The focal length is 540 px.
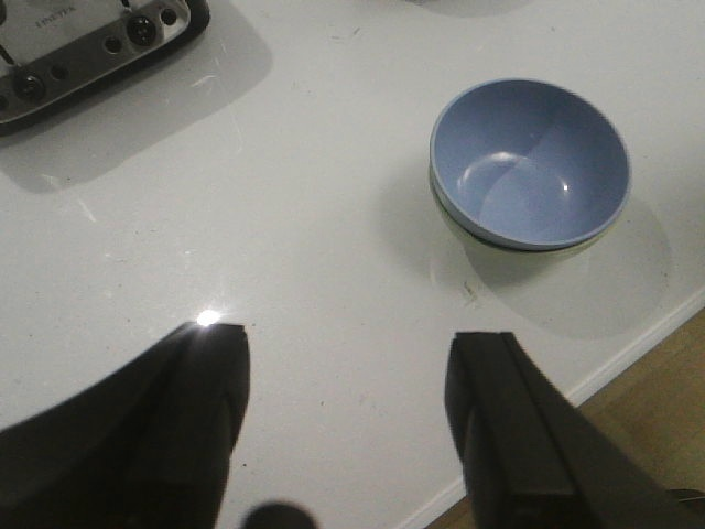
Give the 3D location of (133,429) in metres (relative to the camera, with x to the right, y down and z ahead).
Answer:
(-0.033, 0.028, 0.081)

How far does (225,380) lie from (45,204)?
474mm

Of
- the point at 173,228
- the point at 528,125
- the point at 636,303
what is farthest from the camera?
the point at 173,228

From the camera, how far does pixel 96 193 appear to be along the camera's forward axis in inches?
19.30

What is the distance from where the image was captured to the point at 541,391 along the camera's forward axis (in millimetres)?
92

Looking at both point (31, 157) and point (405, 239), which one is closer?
point (405, 239)

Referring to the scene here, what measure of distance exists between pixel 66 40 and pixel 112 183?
0.459 feet

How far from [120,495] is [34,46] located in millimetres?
527

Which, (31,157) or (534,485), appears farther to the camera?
(31,157)

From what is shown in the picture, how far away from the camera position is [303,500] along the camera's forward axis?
33.9 centimetres

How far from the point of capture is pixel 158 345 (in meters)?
0.101

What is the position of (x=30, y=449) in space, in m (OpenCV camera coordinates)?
(-0.043, 0.027, 0.072)

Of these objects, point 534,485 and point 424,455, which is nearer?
point 534,485

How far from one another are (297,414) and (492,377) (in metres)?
0.292

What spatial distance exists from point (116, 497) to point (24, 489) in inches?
0.56

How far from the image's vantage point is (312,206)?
451mm

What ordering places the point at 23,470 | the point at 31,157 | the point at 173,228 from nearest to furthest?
the point at 23,470 < the point at 173,228 < the point at 31,157

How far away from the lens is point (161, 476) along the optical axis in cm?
7.7

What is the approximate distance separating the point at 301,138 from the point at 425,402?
0.259 m

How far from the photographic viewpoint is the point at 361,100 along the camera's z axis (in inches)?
19.97

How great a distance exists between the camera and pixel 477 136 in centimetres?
41.3

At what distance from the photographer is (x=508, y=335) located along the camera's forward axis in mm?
111

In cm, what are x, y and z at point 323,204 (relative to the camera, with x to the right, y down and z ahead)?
(-2.5, -3.0, 45.1)
